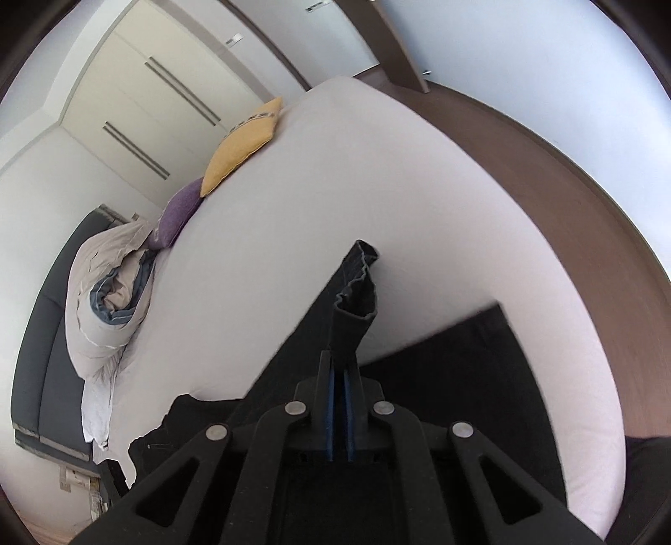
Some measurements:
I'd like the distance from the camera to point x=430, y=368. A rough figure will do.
21 cm
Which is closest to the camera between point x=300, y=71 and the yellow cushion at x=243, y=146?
The yellow cushion at x=243, y=146
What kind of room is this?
It looks like a bedroom.
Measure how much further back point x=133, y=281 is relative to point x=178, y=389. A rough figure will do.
40 cm
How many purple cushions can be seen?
One.
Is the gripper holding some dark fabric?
Yes, it is.
